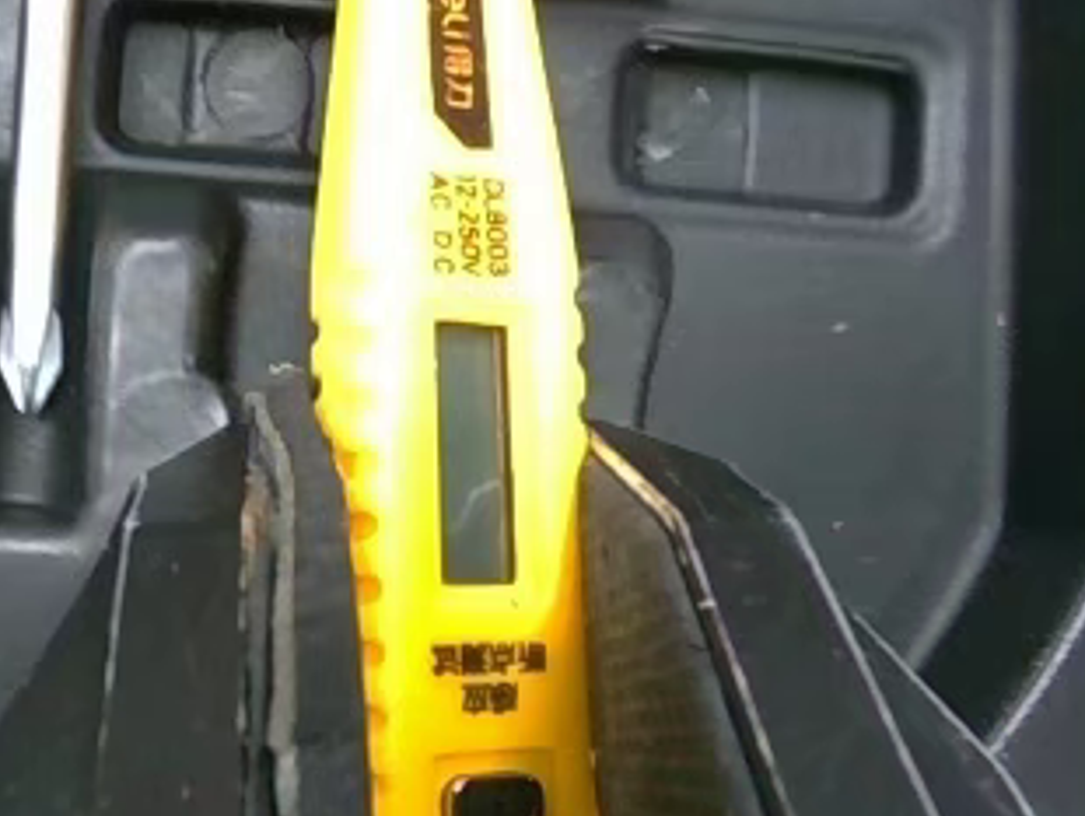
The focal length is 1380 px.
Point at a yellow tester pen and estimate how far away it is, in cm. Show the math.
Position in the image: (453, 376)
Endpoints: (321, 395), (583, 380)
Apparent size = sqrt((583 - 321)**2 + (395 - 380)**2) = 262 px
Physical size ~ 1.8 cm
Depth = focal length * physical size / apparent size = 1380 * 1.8 / 262 = 9.5 cm
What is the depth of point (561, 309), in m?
0.094
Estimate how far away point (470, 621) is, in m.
0.087
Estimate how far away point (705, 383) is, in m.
0.117
